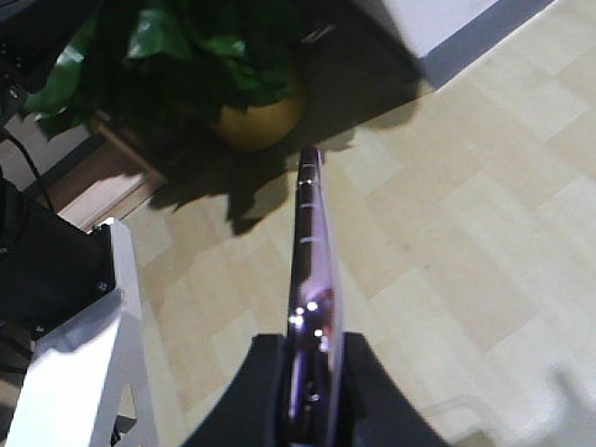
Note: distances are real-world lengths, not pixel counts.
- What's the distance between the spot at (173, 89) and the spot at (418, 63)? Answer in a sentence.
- The estimated distance from the spot at (418, 63) to the spot at (173, 89) is 0.61 m.
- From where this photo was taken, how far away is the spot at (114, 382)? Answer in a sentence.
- The spot at (114, 382) has a depth from the camera of 0.51 m.
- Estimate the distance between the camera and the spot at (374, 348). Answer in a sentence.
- Relative to the camera, the spot at (374, 348) sits at a depth of 1.24 m.
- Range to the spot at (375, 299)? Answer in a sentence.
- Measured from the camera, the spot at (375, 299) is 1.32 m away.
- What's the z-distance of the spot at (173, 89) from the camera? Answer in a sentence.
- The estimated depth of the spot at (173, 89) from the camera is 1.41 m.
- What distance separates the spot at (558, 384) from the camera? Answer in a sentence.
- The camera sees the spot at (558, 384) at a depth of 1.05 m.
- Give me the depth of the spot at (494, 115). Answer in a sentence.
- From where the picture was taken, the spot at (494, 115) is about 1.39 m away.
